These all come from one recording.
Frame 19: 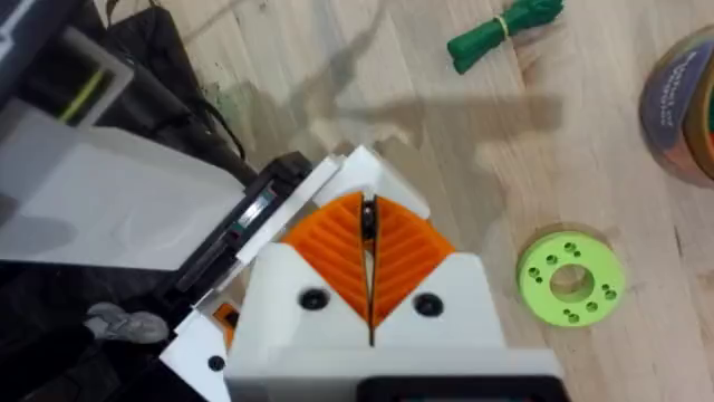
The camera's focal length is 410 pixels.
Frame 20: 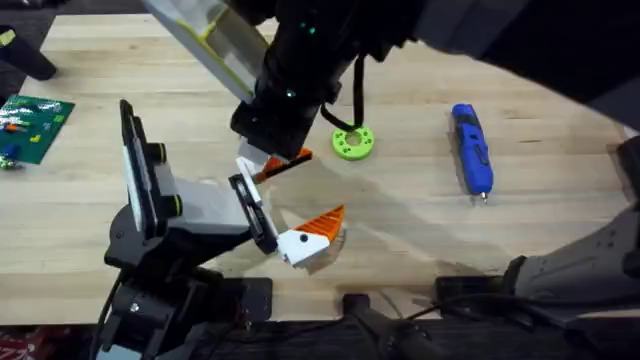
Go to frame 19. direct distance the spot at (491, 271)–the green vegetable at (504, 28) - 232 millimeters
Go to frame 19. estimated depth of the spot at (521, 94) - 381 millimeters
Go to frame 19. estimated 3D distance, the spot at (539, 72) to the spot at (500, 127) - 60 millimeters
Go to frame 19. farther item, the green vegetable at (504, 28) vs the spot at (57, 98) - The green vegetable at (504, 28)
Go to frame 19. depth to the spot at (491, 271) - 419 millimeters
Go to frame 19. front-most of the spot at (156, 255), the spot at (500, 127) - The spot at (156, 255)
